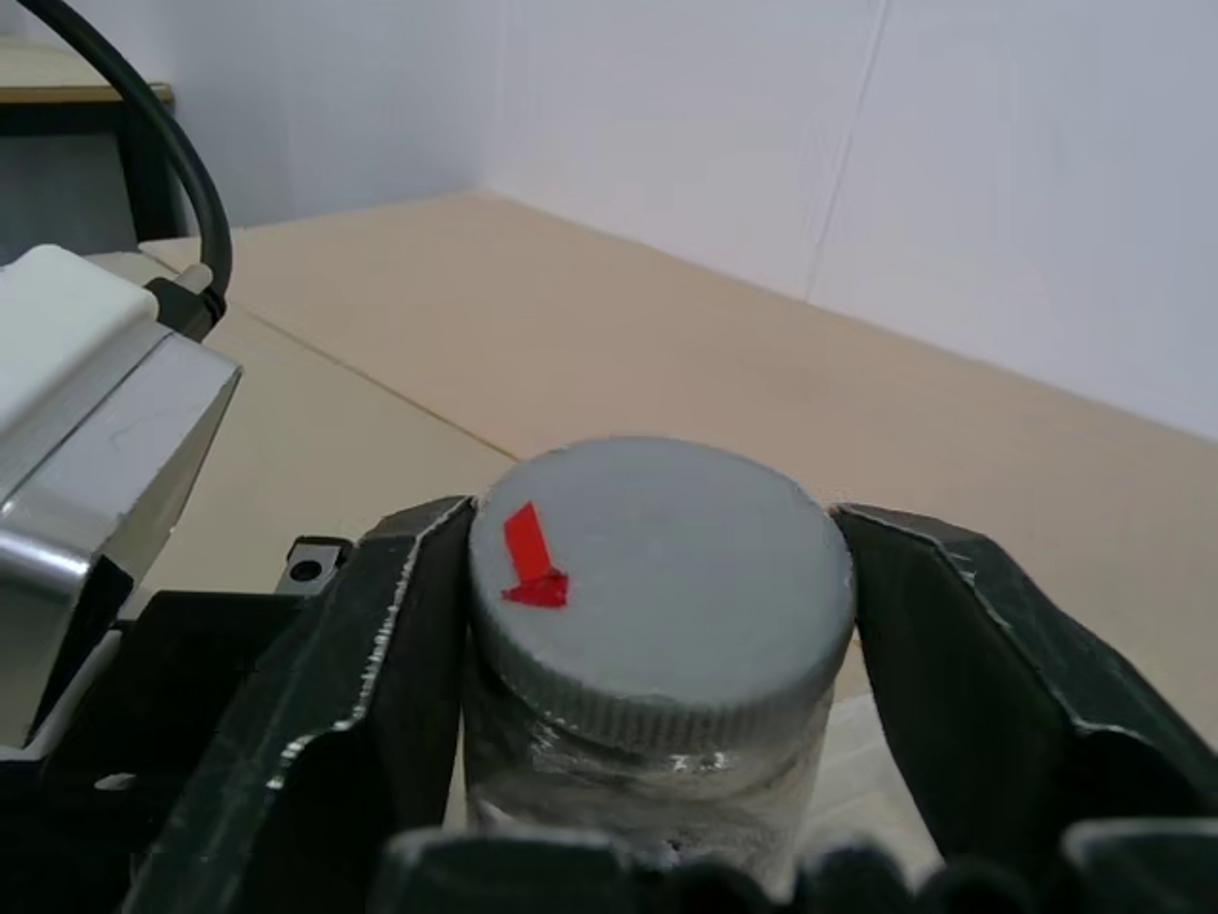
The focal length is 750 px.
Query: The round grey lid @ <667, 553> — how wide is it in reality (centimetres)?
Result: 4.1 cm
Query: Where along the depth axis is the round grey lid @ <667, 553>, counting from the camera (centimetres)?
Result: 8.7 cm
